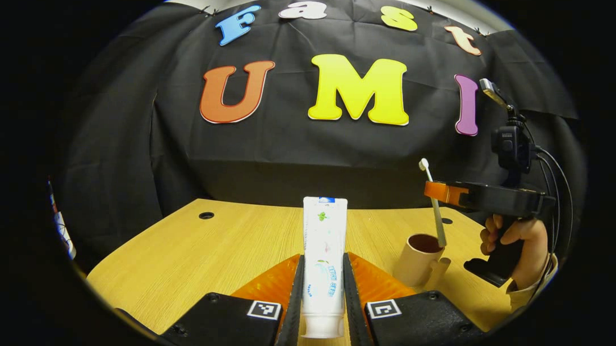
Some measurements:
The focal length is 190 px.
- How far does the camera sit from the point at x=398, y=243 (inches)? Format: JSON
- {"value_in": 14.9}
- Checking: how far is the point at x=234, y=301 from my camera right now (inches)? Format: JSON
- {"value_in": 2.4}
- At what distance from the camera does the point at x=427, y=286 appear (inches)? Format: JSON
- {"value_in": 7.7}
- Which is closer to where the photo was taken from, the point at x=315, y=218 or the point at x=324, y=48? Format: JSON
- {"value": "point at x=315, y=218"}
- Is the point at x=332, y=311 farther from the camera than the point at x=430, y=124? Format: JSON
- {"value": false}
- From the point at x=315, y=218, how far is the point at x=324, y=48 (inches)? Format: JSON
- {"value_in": 27.2}
